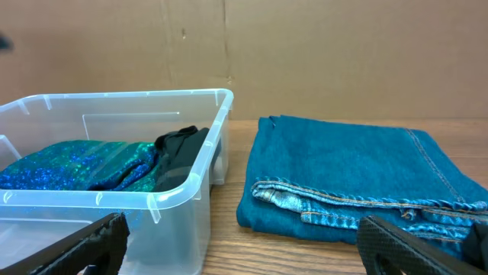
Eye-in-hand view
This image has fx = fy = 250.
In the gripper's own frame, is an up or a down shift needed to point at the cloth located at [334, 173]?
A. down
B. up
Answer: A. down
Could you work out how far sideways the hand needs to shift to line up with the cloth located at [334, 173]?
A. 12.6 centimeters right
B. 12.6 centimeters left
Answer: A. 12.6 centimeters right
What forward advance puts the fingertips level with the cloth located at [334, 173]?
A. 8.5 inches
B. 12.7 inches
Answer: A. 8.5 inches
